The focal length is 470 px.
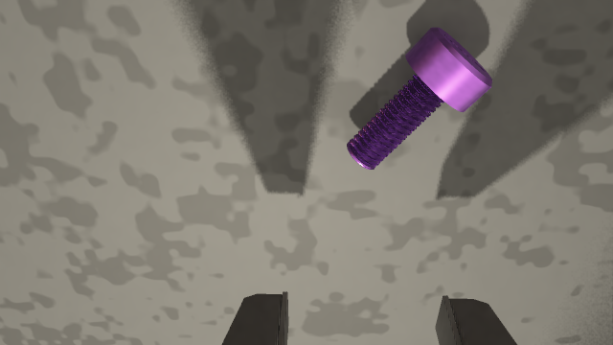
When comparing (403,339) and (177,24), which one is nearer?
(177,24)

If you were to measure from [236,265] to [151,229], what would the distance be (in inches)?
0.96

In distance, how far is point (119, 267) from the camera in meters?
0.129

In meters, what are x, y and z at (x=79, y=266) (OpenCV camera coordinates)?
(-0.063, 0.026, 0.129)

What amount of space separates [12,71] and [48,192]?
0.103ft

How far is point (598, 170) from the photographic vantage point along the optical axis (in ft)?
0.347

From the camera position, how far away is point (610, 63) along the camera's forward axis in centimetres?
9.1

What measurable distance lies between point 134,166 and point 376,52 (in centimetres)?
6.1

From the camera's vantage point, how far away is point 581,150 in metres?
0.103

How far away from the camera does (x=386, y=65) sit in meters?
0.093

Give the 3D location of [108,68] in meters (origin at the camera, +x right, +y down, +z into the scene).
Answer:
(-0.041, -0.021, 0.095)

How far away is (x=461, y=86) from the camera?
79 mm

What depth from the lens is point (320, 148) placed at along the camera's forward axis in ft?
0.344

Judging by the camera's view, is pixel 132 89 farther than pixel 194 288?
No

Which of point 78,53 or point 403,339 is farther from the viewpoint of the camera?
point 403,339

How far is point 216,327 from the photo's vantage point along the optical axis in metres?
0.143

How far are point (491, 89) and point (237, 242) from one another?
0.072 meters
